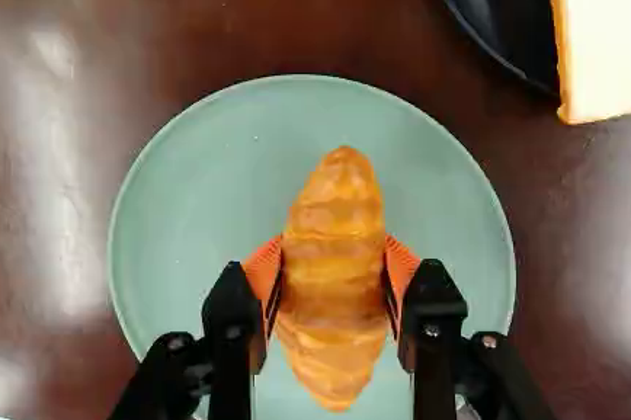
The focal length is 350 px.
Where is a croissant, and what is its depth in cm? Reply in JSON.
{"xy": [333, 324], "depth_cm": 16.1}
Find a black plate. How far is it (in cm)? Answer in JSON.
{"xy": [505, 10], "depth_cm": 19.0}
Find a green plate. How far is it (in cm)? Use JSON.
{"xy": [210, 189], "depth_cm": 22.6}
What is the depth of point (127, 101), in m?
0.226
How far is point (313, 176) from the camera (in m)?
0.174
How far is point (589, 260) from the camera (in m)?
0.219
